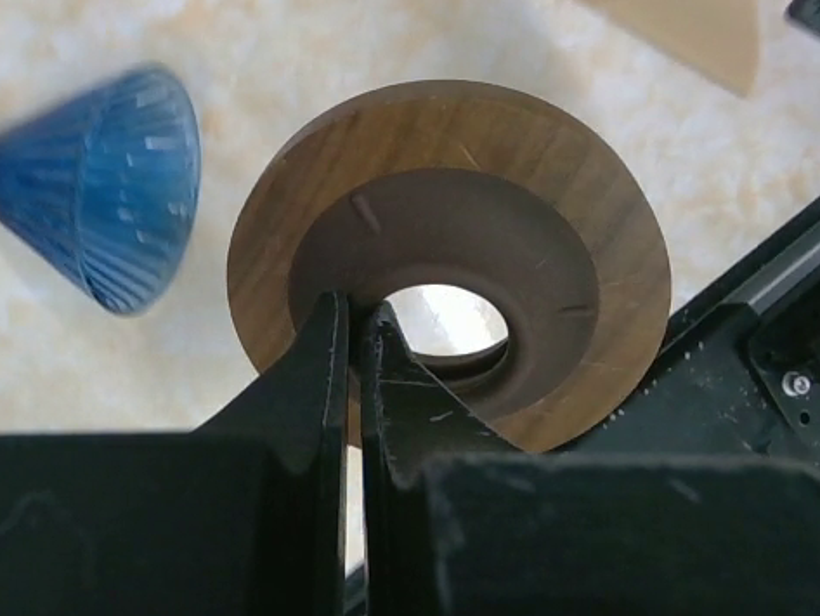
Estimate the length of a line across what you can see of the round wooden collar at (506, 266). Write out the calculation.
Physical size ≈ 9.3 cm
Edges: (253, 191), (667, 314)
Size in the image = sqrt((667 - 253)^2 + (314 - 191)^2) = 432 px
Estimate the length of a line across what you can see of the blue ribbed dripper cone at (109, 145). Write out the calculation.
Physical size ≈ 8.8 cm
Edges: (34, 250), (164, 70)
Size in the image = sqrt((164 - 34)^2 + (250 - 70)^2) = 222 px
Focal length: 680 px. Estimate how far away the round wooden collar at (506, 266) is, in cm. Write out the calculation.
Distance = focal length * physical size / size in the image = 680 * 9.3 / 432 = 14.6 cm
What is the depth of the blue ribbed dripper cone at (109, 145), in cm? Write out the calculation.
Distance = focal length * physical size / size in the image = 680 * 8.8 / 222 = 27.0 cm
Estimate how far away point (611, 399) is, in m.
0.16
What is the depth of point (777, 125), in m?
0.39
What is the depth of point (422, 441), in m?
0.07
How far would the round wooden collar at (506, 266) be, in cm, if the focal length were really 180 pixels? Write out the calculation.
Distance = focal length * physical size / size in the image = 180 * 9.3 / 432 = 3.9 cm
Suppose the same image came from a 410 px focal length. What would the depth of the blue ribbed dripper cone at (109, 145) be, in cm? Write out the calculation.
Distance = focal length * physical size / size in the image = 410 * 8.8 / 222 = 16.3 cm
